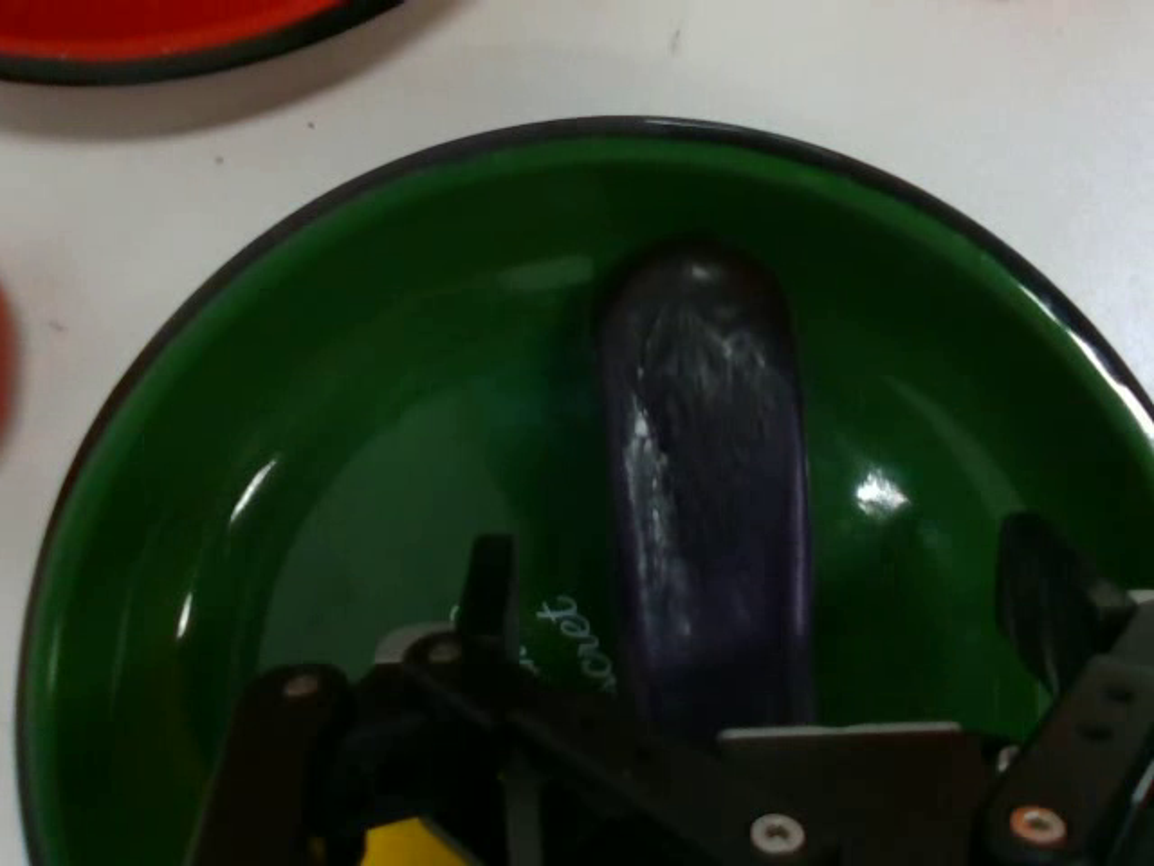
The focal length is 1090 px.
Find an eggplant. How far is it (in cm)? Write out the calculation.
Pixel: (705, 468)
Edges: (614, 498), (806, 483)
Size in the image = √((806 - 614)² + (498 - 483)²) = 193 px
Physical size ≈ 3.5 cm
Depth = focal length × physical size / size in the image = 1090 × 3.5 / 193 = 19.8 cm
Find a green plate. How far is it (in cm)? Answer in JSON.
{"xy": [199, 506], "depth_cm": 22.2}
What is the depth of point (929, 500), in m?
0.227
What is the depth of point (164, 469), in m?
0.213
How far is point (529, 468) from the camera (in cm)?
22.7
